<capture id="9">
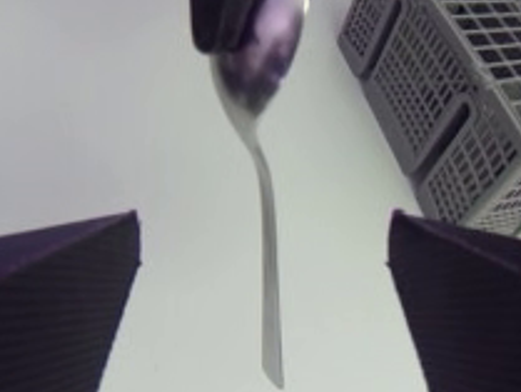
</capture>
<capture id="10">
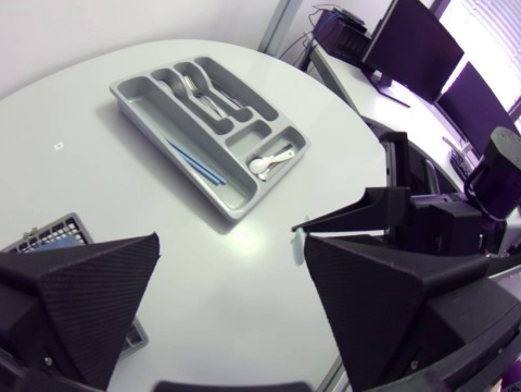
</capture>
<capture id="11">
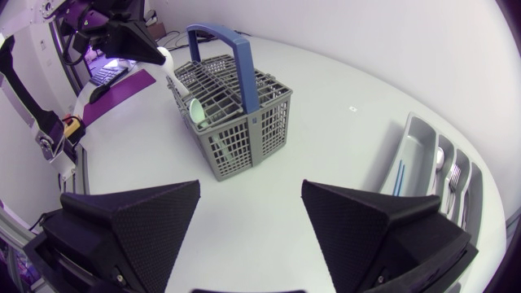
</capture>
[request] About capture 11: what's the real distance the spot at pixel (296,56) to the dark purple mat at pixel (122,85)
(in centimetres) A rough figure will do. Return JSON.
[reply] {"value_cm": 74}
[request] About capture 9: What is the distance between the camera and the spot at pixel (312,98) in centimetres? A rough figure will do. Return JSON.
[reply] {"value_cm": 43}
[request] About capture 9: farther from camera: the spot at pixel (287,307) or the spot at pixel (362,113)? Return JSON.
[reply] {"value": "spot at pixel (362,113)"}
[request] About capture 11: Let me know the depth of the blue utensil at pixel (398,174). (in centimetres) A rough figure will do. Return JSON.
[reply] {"value_cm": 27}
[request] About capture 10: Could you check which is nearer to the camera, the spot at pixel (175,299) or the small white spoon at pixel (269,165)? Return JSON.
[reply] {"value": "spot at pixel (175,299)"}
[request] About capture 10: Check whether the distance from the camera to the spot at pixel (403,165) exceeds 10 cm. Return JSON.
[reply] {"value": true}
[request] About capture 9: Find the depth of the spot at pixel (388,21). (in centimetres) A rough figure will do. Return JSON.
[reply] {"value_cm": 39}
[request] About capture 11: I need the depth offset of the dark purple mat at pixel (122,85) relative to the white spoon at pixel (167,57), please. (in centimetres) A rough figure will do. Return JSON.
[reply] {"value_cm": 43}
